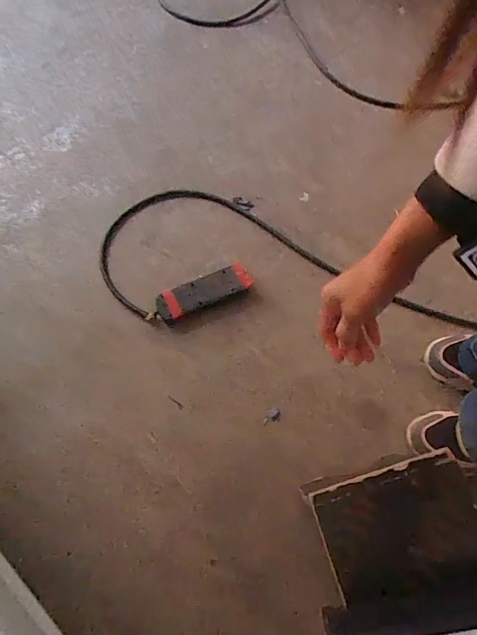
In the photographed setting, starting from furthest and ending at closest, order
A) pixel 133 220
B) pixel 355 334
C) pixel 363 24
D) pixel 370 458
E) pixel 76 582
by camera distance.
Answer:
pixel 363 24
pixel 133 220
pixel 370 458
pixel 76 582
pixel 355 334

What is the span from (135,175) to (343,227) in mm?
453

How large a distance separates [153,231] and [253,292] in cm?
24.1

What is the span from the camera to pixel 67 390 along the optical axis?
2.275 feet

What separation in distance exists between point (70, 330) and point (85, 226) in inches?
8.45

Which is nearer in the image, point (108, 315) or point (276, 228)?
point (108, 315)

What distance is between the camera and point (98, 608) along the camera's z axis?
0.57 metres

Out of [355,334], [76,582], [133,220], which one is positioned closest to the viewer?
[355,334]

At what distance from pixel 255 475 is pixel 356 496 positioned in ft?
0.78

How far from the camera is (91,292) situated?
0.74 meters

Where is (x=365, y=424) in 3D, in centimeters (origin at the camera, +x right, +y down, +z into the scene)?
(22.4, 18.8, 69.5)

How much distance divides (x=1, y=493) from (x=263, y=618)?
0.45 m

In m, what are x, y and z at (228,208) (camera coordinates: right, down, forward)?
(-0.021, -0.227, 0.817)

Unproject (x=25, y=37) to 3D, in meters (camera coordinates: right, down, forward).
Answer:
(-0.588, -0.776, 1.088)

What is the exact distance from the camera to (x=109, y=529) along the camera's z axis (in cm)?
61.1

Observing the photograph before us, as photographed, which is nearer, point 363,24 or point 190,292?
point 190,292

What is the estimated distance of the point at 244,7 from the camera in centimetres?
109.3

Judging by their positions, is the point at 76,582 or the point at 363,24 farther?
the point at 363,24

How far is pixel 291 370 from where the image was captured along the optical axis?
0.72 m

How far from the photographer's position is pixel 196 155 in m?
0.82

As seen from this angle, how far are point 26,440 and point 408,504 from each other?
1.939 ft

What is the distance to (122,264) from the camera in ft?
2.48

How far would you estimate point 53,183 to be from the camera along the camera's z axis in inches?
32.54
